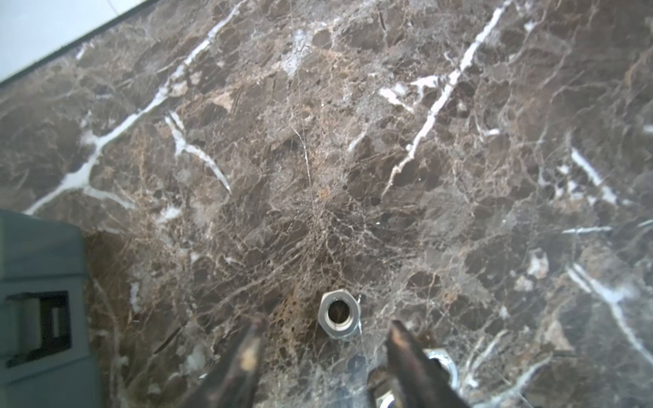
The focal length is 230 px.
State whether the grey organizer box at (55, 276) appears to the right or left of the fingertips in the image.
left

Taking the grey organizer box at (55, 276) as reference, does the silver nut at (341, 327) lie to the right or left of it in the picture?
right

